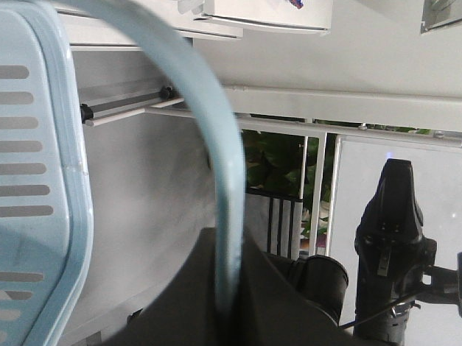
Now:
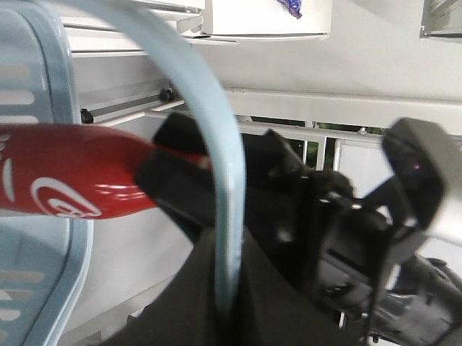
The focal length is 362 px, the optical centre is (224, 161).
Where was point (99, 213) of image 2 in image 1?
moved
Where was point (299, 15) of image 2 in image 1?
[300, 5]
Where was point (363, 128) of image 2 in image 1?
[363, 124]
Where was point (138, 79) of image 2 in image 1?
[138, 75]
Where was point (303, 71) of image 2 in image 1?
[304, 68]
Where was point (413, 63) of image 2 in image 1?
[414, 60]
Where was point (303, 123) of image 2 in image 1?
[303, 120]
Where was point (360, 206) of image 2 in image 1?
moved
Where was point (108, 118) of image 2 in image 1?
[108, 113]
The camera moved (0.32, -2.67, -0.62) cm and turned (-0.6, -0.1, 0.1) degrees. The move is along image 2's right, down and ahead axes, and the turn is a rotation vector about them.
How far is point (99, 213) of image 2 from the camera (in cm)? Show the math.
Same point in image 1: it moved, so can't triangulate
Depth by eye ≈ 18.6 cm
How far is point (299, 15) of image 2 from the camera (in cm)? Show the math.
Same point in image 1: (300, 5)
Lens distortion: small
With the camera's turn undone = (300, 5) rotated by (0.6, 0.1, -0.1) degrees = (301, 0)
Shift in y = 0 − 15 = -15 px
Pixels from centre = 0 − 161 = -161 px
Depth = (focal length × move down − pixels from centre × move ahead) / shift = (362 × (-2.67) − (-161) × (-0.62)) / (-15) = (-966.54 − 99.82) / (-15) = -1066.36 / (-15) = 71.1 cm
